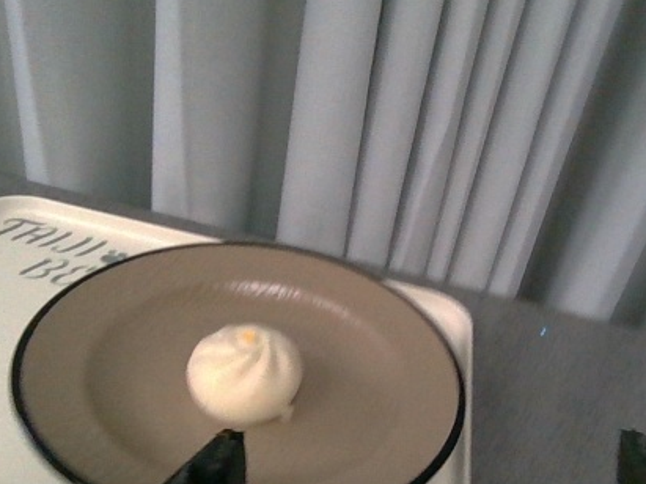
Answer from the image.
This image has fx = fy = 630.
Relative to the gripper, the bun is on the left.
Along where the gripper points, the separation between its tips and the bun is 176 millimeters.
